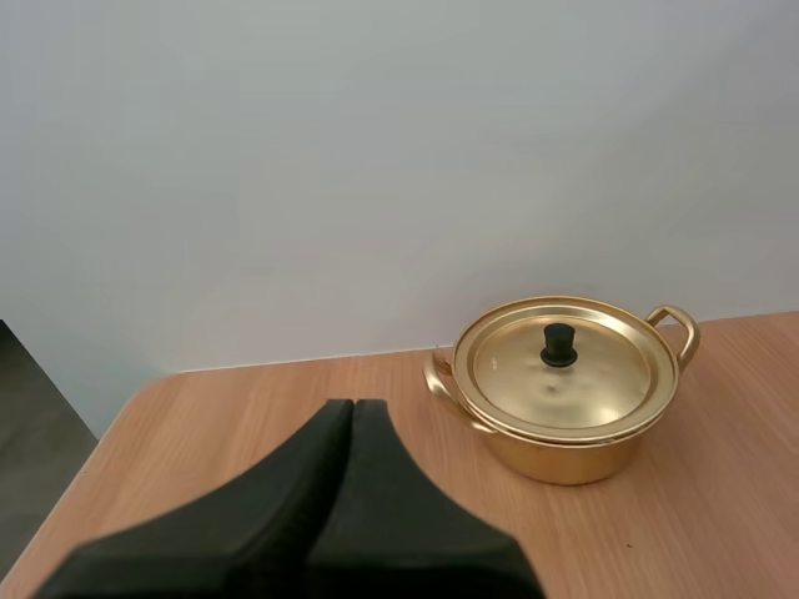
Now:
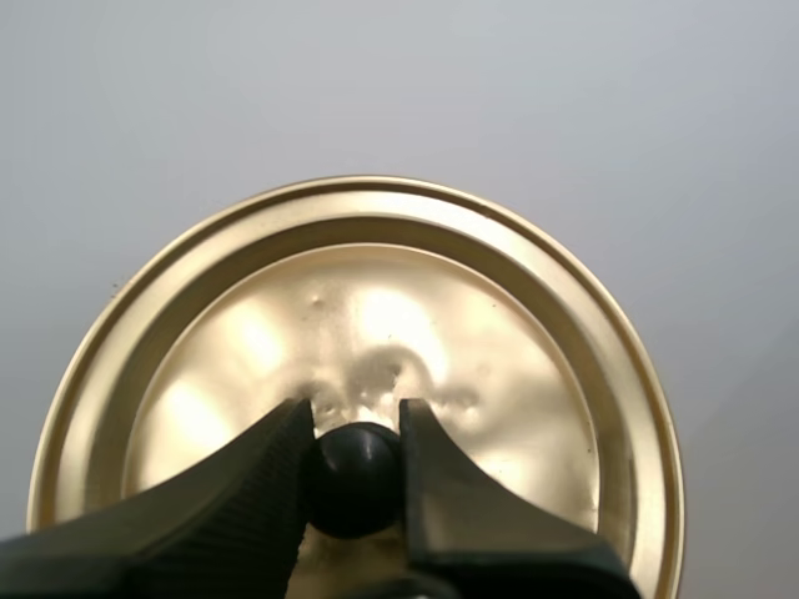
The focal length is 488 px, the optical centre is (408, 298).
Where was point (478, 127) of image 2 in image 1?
out of view
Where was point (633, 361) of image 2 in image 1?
moved
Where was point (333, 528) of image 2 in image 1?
moved
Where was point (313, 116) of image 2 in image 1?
out of view
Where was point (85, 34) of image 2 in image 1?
out of view
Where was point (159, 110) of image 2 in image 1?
out of view
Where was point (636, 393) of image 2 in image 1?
moved
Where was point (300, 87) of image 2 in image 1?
out of view
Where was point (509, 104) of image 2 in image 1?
out of view
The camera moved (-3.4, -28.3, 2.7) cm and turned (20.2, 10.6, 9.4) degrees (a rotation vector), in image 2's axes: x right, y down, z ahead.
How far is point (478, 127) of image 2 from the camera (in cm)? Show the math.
Match in image 1: out of view, so can't triangulate
Depth by eye ~ 27.5 cm
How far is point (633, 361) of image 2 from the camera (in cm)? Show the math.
Match in image 1: it moved, so can't triangulate
Depth by eye ~ 13.4 cm
